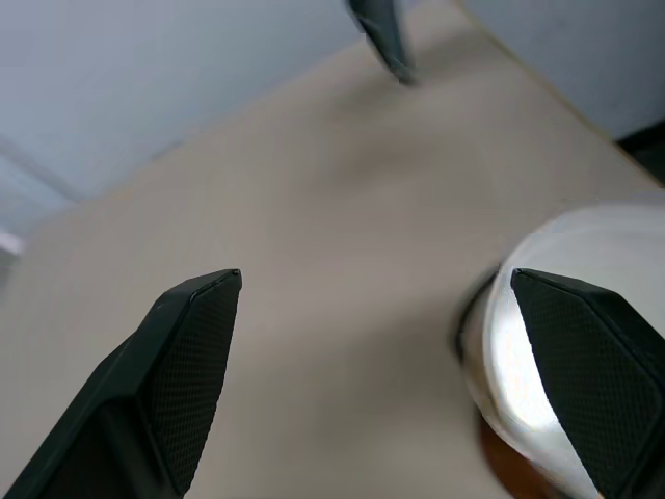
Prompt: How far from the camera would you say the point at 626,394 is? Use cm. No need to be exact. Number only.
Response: 6

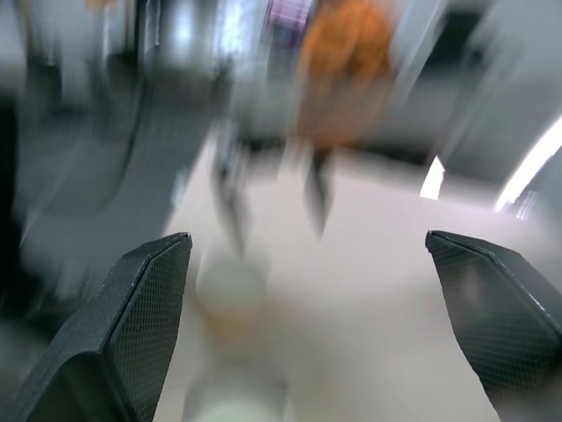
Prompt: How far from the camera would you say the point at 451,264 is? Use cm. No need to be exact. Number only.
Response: 9

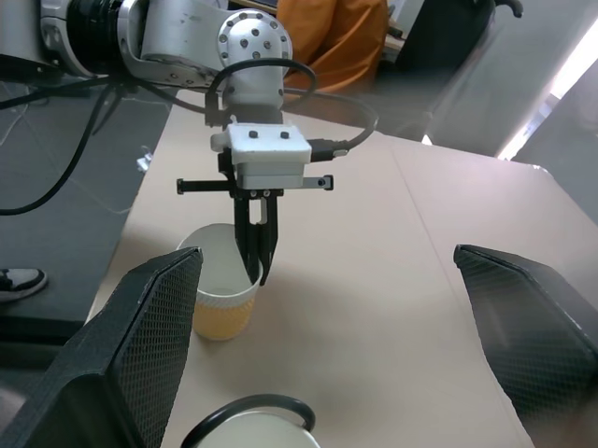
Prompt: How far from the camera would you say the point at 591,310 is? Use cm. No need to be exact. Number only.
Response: 7

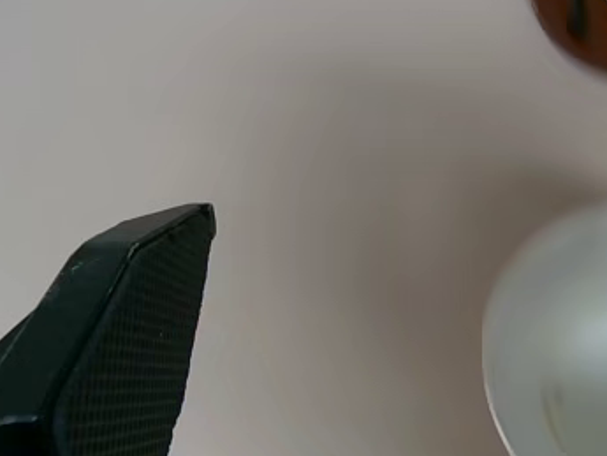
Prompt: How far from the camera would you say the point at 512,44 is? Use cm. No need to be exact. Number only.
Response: 27

